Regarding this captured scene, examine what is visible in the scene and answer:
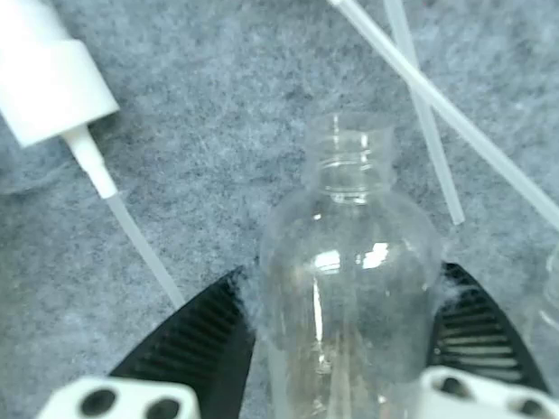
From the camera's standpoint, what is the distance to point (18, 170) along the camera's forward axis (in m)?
0.113

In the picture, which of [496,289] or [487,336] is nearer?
[487,336]

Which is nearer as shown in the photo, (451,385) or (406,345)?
(451,385)

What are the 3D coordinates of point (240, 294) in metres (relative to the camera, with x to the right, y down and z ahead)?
(-0.011, 0.023, 0.111)

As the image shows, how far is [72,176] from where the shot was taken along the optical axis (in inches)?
4.43

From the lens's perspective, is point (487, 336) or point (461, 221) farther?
point (461, 221)

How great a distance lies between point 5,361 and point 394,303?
13.9 cm

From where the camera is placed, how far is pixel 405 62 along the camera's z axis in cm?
9.4

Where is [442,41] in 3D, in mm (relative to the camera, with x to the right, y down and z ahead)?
(37, -38, 91)

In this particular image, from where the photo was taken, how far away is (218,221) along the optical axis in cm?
11.6

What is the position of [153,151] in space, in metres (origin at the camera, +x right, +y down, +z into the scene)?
(-0.033, -0.015, 0.108)

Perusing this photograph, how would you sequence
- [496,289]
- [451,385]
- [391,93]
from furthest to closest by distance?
[496,289]
[391,93]
[451,385]

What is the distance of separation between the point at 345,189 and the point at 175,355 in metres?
0.054

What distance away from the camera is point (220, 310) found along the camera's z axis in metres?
0.106

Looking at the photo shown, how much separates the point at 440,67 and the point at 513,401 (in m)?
0.070

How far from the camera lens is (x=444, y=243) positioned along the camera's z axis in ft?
0.375

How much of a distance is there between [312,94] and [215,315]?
0.198ft

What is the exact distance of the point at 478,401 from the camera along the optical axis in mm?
71

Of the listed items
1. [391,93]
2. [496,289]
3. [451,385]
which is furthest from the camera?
[496,289]

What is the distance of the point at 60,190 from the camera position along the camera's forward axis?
0.376 ft

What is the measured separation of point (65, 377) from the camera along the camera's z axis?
0.149 meters

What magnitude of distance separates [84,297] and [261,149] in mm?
77

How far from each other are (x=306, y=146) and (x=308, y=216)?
0.059 ft
